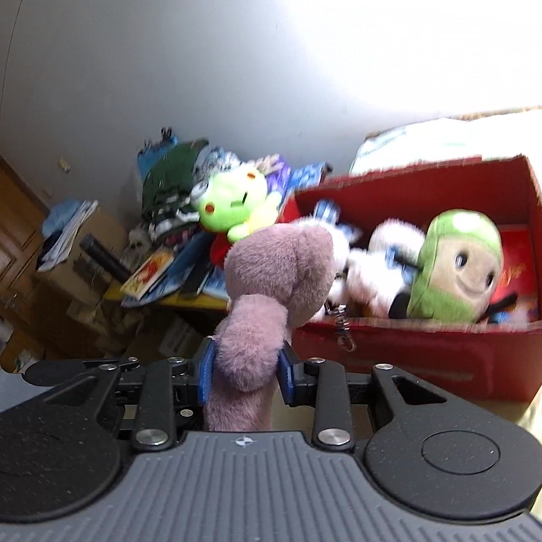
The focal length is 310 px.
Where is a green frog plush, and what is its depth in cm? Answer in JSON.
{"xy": [233, 202], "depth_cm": 52.8}
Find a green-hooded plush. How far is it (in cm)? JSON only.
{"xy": [460, 258], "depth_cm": 19.3}
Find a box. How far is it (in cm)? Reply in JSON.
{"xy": [476, 360], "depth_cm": 15.8}
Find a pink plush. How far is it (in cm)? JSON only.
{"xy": [279, 272], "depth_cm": 14.3}
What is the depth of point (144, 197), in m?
0.800
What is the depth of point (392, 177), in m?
0.293
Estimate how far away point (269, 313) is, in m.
0.133
